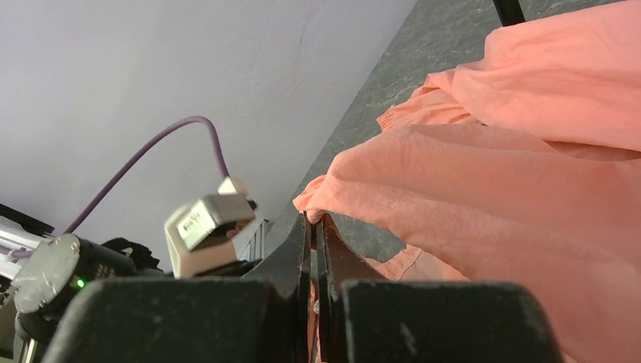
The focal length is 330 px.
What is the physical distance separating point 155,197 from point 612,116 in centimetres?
79.6

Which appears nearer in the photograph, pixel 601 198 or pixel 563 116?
pixel 601 198

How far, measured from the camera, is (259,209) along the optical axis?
80.9 cm

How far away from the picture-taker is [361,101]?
611 millimetres

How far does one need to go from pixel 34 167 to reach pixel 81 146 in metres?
0.11

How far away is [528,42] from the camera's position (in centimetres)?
19.3

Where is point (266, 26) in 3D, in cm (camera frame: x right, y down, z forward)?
(-10.6, -31.6, 65.9)

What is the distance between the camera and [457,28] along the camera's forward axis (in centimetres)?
42.7

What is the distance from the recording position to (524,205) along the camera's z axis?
0.576 ft

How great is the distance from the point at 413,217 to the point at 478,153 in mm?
59

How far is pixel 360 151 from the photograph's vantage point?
16.7 cm

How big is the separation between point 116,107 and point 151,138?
8.9 cm

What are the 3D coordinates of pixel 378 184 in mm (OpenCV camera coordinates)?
(30, 1, 163)

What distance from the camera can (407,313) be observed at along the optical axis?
32mm

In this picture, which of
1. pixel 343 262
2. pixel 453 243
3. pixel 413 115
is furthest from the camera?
pixel 413 115

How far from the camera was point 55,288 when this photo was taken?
0.21 metres

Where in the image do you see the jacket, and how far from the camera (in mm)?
(528,204), 176 mm
